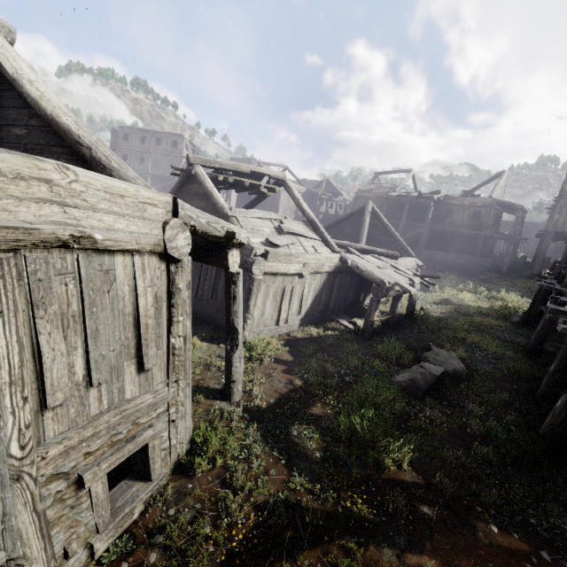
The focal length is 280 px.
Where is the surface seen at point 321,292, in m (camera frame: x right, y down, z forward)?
(1.69, 0.42, 12.73)

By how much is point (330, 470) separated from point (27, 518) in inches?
182

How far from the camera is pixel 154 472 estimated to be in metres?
4.72

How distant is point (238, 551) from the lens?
4164mm

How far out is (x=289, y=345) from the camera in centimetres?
1050

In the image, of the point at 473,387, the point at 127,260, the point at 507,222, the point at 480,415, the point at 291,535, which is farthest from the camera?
the point at 507,222

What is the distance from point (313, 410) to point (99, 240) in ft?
20.5

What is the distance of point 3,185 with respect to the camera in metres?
2.37

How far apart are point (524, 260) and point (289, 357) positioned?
32.7 meters

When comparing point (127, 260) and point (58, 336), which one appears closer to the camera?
point (58, 336)

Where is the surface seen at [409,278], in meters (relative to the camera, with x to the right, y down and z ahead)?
(5.79, -0.22, 12.99)

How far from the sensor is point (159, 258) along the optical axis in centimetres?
410

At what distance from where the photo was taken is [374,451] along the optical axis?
236 inches

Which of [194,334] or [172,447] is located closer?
[172,447]

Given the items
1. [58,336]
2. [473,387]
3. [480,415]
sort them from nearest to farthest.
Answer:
[58,336] < [480,415] < [473,387]

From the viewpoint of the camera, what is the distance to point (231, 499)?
488 cm

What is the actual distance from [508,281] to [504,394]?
1852 cm

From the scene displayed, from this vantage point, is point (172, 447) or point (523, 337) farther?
point (523, 337)

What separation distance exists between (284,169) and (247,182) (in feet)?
107

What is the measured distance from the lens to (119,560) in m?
3.88

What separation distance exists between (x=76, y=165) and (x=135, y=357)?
324cm

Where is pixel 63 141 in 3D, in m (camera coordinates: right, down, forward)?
(-3.59, -2.32, 4.62)

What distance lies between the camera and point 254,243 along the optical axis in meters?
9.96
